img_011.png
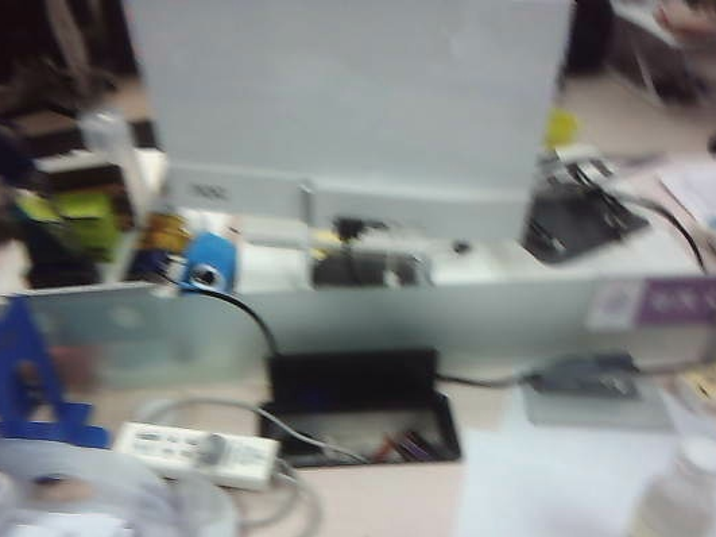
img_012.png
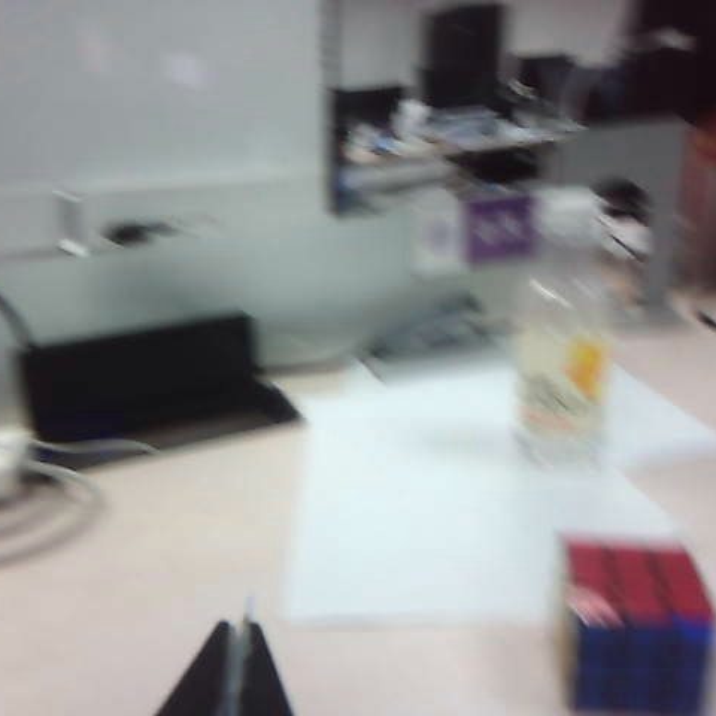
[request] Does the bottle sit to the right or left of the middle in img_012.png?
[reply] Right
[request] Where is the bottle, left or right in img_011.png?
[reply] Right
